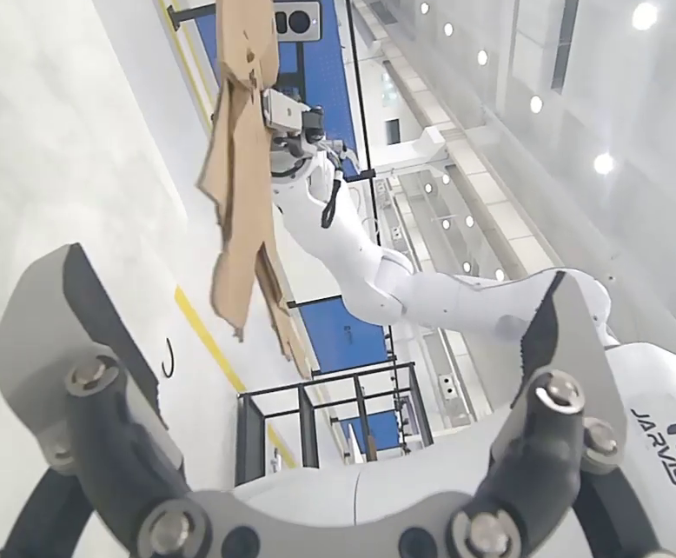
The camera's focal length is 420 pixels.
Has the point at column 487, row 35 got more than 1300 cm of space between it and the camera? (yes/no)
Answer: no
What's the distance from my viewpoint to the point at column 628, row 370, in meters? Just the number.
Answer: 0.442
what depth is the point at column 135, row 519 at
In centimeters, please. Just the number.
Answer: 6.3
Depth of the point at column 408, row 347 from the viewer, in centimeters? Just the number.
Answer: 578.5
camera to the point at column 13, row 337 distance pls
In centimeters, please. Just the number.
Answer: 7.9
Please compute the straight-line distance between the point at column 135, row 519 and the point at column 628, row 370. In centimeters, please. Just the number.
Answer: 51.4
